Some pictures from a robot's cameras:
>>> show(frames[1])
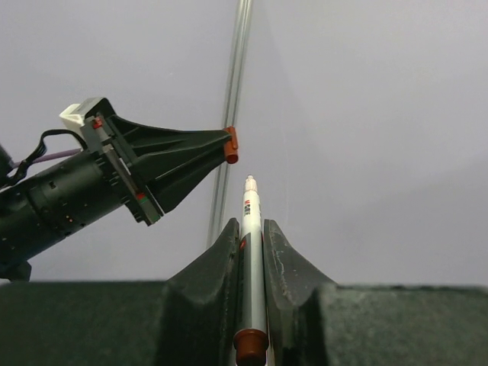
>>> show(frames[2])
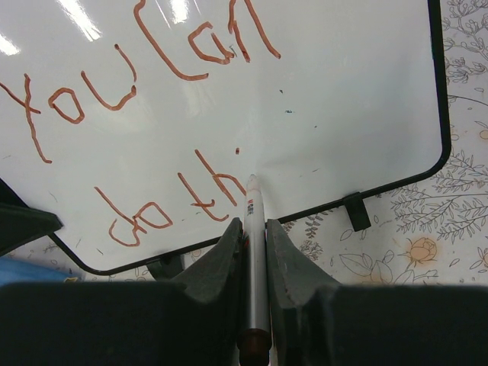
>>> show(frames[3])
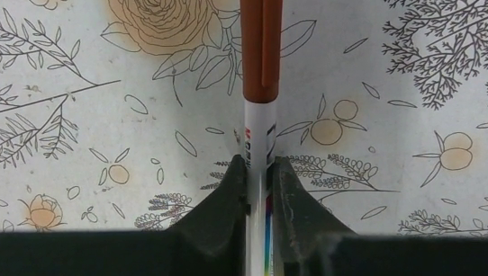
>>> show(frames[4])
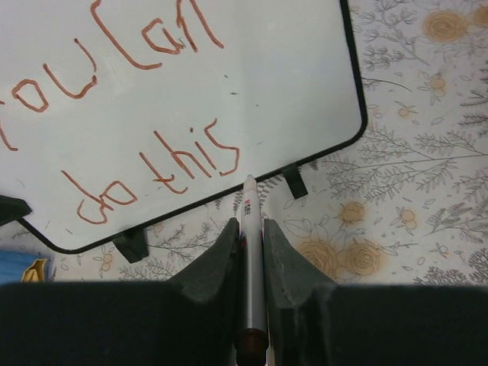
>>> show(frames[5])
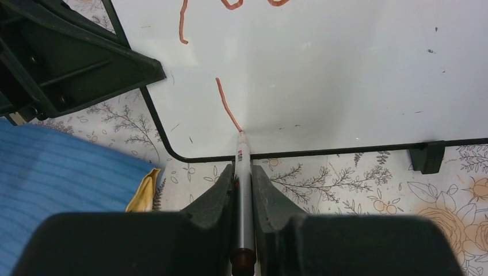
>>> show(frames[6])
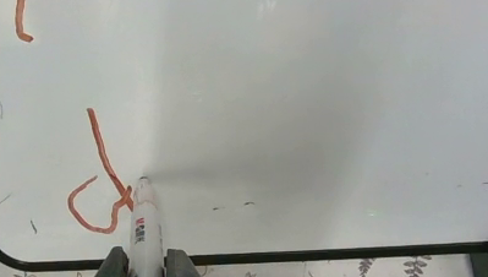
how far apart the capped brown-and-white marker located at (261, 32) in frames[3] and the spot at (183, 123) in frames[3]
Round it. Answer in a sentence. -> A straight line from the capped brown-and-white marker located at (261, 32) in frames[3] to the spot at (183, 123) in frames[3] would be 6cm long.
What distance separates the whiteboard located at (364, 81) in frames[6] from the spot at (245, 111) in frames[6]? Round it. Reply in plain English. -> Straight-line distance, the whiteboard located at (364, 81) in frames[6] to the spot at (245, 111) in frames[6]: 4cm.
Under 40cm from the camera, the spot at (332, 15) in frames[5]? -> yep
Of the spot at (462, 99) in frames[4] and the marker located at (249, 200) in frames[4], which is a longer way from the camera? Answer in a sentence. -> When the spot at (462, 99) in frames[4] and the marker located at (249, 200) in frames[4] are compared by camera distance, the farther is the spot at (462, 99) in frames[4].
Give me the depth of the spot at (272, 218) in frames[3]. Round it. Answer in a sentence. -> The spot at (272, 218) in frames[3] appears at a camera distance of 14cm.
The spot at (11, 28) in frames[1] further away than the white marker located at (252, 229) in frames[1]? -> yep
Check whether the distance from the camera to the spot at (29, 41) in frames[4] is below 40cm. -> yep
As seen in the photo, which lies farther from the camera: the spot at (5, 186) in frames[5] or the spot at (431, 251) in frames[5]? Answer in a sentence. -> Of the spot at (5, 186) in frames[5] and the spot at (431, 251) in frames[5], the one with the larger depth is the spot at (5, 186) in frames[5].
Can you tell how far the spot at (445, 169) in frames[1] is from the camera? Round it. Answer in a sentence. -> Looking through the camera, the spot at (445, 169) in frames[1] is about 65cm away.
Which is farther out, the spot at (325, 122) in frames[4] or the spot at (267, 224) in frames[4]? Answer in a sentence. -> Of the pair the spot at (325, 122) in frames[4] and the spot at (267, 224) in frames[4], the one farther out is the spot at (325, 122) in frames[4].
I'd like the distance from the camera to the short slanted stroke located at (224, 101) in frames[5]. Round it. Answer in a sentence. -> The distance between the camera and the short slanted stroke located at (224, 101) in frames[5] comes out to 20cm.
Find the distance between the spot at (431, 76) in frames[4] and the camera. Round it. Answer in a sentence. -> The estimated depth of the spot at (431, 76) in frames[4] from the camera is 30cm.
